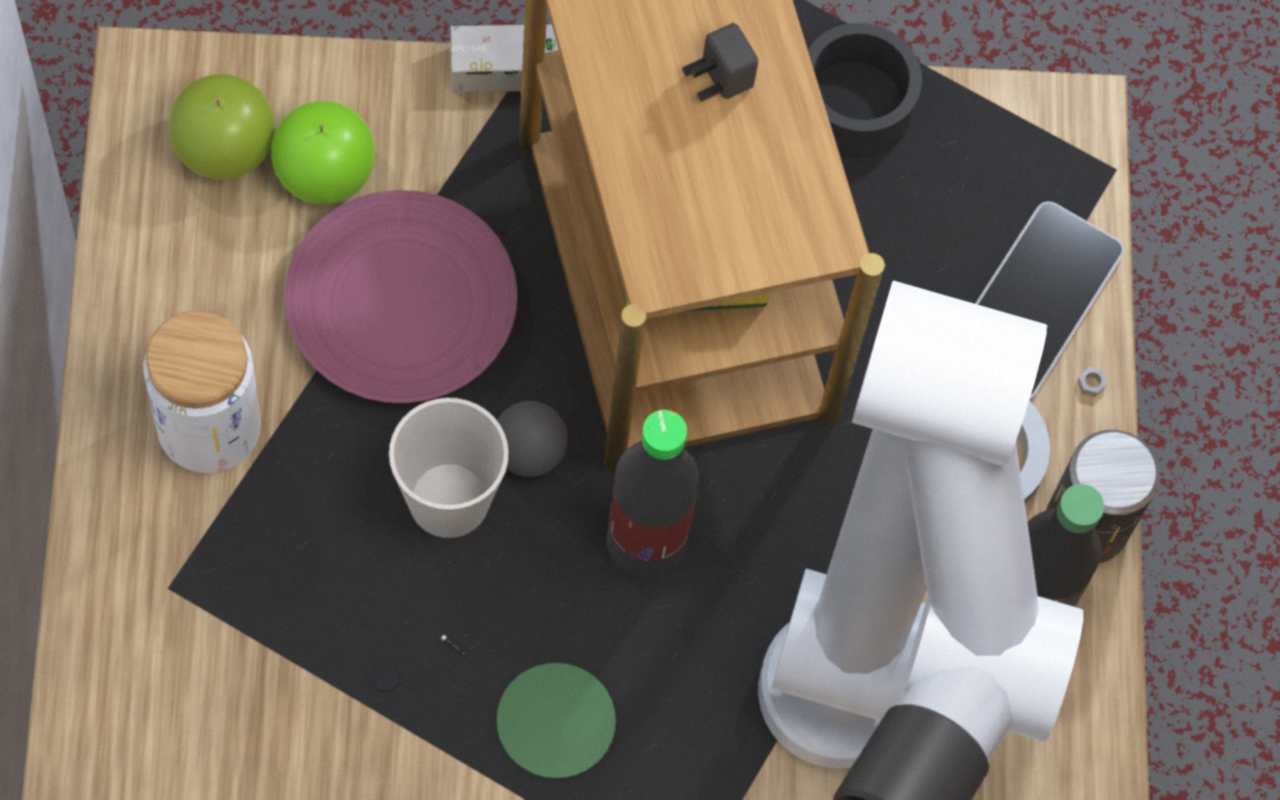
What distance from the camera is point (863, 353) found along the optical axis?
2.559 metres

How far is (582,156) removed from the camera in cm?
244.4

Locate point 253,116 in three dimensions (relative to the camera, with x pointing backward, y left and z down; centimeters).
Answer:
(-253.2, 29.6, -21.7)

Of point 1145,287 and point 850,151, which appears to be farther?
point 1145,287

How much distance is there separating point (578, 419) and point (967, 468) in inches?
22.75

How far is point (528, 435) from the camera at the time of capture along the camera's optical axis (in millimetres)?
2460

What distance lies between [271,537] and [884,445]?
0.609m

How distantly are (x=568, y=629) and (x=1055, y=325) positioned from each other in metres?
0.452

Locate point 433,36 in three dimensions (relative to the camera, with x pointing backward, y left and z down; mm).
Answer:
(-3422, 214, -376)

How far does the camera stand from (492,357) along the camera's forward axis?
251.5 centimetres

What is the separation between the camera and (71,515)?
247.7cm

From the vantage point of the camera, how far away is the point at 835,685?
2.316m

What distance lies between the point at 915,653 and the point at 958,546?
0.107 meters

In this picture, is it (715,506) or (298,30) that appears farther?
(298,30)

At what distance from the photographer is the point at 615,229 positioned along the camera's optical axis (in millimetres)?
2273

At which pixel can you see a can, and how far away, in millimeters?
(1115,481), 2400 millimeters

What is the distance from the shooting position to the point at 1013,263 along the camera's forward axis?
2585 millimetres

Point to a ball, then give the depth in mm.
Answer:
(533, 438), 2460 mm
